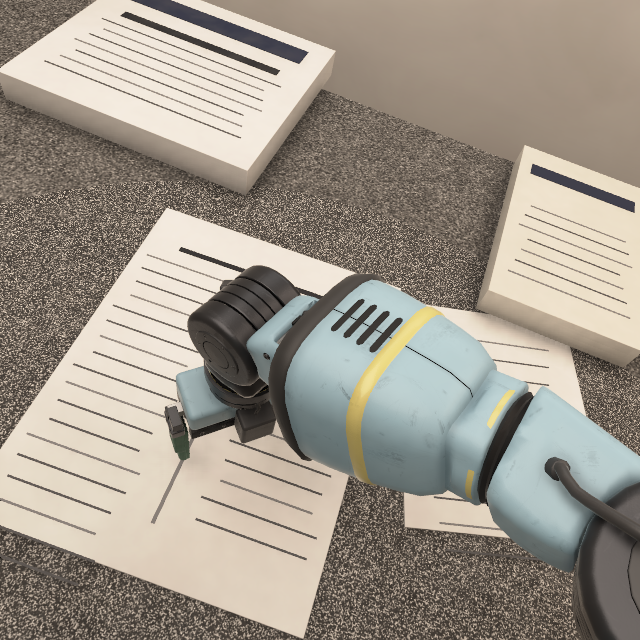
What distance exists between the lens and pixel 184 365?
0.676 meters

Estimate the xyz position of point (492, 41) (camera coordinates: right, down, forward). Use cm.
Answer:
(38.2, -61.7, 124.0)

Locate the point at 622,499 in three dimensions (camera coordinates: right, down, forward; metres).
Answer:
(0.133, 0.079, 0.246)

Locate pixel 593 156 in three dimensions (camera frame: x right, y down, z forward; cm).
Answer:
(66.1, -39.5, 135.2)

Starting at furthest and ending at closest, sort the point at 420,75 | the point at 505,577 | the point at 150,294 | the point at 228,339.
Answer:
1. the point at 420,75
2. the point at 150,294
3. the point at 505,577
4. the point at 228,339

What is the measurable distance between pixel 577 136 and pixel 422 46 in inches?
16.71

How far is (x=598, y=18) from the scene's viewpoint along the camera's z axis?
1134mm

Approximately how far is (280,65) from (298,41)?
0.298 ft

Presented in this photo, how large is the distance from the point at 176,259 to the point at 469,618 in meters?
0.556

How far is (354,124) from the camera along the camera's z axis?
39.47 inches

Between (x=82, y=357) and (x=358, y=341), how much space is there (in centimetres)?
45.7

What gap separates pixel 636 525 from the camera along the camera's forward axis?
0.227 metres

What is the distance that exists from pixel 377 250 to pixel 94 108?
47.4cm

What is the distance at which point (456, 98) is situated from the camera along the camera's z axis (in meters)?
1.367

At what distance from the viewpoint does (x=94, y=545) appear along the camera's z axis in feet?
1.809

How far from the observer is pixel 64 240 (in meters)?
0.755

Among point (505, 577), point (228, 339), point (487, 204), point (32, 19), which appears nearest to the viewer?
point (228, 339)

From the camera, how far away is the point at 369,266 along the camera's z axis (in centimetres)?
81.9

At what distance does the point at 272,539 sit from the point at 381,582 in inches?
4.76

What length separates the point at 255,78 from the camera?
3.106ft

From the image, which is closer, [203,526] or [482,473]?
[482,473]

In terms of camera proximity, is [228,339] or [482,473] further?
[228,339]

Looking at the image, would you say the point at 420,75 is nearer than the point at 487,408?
No
